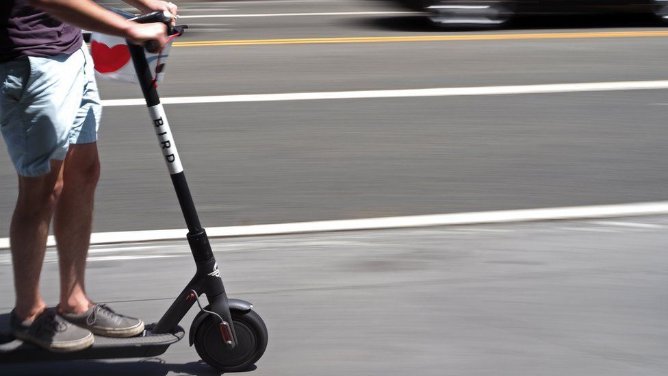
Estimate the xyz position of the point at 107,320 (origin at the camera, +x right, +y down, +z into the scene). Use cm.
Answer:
(-79, 46, 584)

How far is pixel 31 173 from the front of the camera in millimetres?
5297

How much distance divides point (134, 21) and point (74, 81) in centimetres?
35

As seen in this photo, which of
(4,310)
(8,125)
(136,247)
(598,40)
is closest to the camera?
(8,125)

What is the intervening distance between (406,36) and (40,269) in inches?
615

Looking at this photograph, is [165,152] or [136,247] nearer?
[165,152]

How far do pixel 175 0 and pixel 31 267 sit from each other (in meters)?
26.8

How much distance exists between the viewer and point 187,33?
913 inches

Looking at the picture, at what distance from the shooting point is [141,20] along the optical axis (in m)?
5.30

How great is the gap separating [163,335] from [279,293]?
63.1 inches

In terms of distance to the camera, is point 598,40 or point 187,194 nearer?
point 187,194

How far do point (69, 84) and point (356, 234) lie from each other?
372 centimetres

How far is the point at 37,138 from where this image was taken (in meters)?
5.22

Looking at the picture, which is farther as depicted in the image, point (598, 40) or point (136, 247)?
point (598, 40)

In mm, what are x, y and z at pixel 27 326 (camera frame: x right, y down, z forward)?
(-1037, 467, 5695)

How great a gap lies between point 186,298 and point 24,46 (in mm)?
1161

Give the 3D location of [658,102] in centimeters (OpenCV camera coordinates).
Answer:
(276, -73, 1430)

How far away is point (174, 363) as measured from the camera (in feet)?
20.2

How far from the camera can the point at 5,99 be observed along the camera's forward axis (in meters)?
5.21

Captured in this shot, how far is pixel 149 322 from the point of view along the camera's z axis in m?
6.91

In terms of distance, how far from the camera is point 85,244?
19.3ft

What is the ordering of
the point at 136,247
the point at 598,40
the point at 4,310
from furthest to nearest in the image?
the point at 598,40 → the point at 136,247 → the point at 4,310

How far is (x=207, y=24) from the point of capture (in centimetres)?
2456
